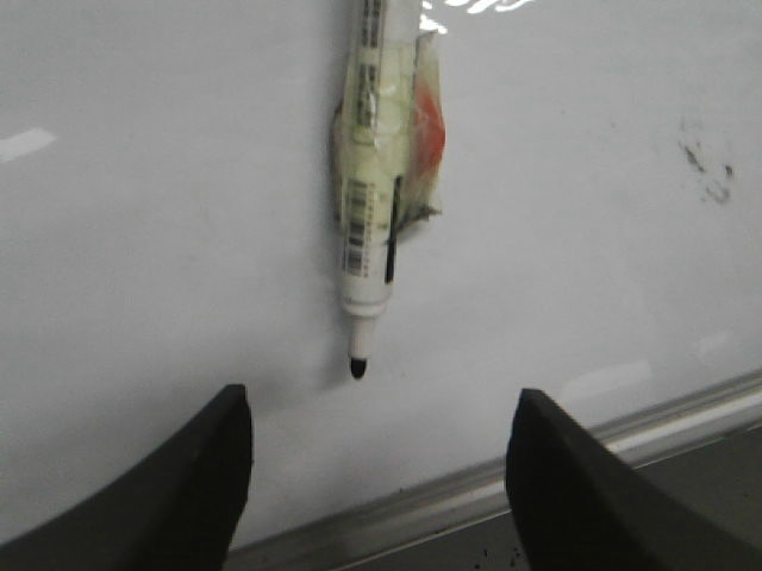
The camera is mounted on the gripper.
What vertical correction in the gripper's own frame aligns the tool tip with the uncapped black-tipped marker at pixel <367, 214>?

up: 3.3 cm

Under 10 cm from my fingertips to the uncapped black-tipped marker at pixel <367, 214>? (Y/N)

Y

